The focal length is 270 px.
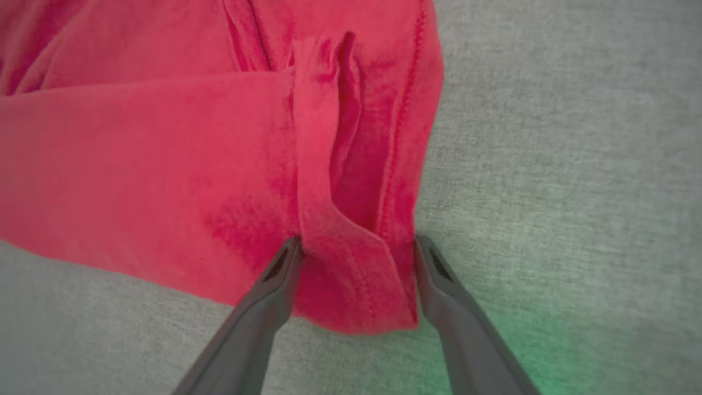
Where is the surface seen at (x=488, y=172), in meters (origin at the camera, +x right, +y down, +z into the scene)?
(0.048, -0.009, 0.093)

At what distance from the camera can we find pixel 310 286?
0.101 m

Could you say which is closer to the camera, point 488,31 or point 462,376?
point 462,376

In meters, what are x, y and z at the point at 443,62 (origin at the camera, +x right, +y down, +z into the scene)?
(0.036, -0.051, 0.102)

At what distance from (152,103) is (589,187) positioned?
0.594 feet

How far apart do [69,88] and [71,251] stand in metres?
0.089

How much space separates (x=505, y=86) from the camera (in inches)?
3.75

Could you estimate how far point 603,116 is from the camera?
8.6 centimetres

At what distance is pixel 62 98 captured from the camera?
0.455ft

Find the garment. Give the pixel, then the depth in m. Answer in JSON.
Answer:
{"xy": [137, 164], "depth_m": 0.126}

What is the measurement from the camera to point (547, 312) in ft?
0.275

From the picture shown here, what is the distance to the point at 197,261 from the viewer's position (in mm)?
116

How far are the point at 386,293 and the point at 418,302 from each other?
11 millimetres

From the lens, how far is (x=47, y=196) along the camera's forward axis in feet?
0.464

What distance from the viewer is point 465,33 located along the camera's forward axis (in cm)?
10.2

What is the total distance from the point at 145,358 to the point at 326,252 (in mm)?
114

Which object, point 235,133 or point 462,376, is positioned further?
point 235,133

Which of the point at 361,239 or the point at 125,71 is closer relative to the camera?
the point at 361,239
